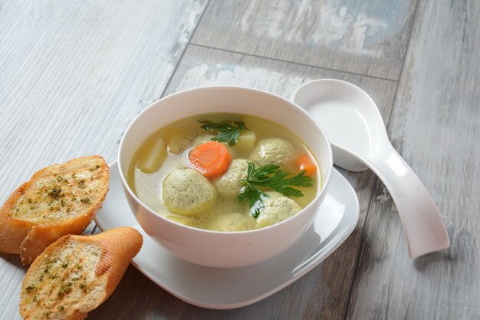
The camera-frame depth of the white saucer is 53.1cm.
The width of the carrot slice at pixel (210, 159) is 2.7cm.
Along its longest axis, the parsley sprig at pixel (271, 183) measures 4.4cm.
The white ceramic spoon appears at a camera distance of 62.5cm.
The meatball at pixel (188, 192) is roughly 3.3cm across.
